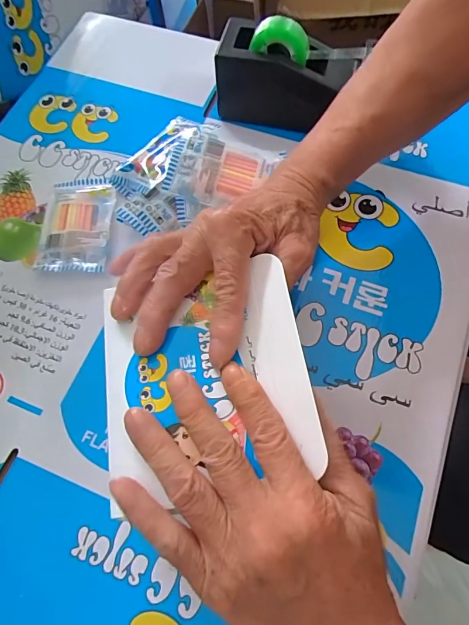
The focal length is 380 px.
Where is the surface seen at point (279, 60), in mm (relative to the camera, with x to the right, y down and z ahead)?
(40, -224, 340)

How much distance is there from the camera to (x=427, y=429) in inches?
11.37

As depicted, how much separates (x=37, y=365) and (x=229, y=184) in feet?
0.725

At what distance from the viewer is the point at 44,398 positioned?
305 millimetres

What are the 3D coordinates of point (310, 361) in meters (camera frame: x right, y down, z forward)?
(0.061, 0.040, 0.310)

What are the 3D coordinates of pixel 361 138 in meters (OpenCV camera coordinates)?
(0.091, -0.125, 0.274)

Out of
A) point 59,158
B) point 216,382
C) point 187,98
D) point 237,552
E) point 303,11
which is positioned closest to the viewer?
point 237,552

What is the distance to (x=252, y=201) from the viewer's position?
252 millimetres

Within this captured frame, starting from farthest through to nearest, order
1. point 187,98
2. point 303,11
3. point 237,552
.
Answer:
point 187,98, point 303,11, point 237,552

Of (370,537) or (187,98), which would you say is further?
(187,98)

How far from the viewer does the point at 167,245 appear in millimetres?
256

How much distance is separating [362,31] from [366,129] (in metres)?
0.435

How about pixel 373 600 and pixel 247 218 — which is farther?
pixel 247 218

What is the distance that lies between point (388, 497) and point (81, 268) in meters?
0.305

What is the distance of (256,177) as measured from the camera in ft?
1.093

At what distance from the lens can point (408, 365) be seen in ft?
1.002

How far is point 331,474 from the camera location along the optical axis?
8.19 inches

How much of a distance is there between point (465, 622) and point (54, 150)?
41.39 inches

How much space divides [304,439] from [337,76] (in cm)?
32.6

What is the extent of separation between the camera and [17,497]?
0.279 metres

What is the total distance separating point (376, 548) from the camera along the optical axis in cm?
19.1

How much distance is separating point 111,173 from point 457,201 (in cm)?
33.3

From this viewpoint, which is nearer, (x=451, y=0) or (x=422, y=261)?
(x=451, y=0)
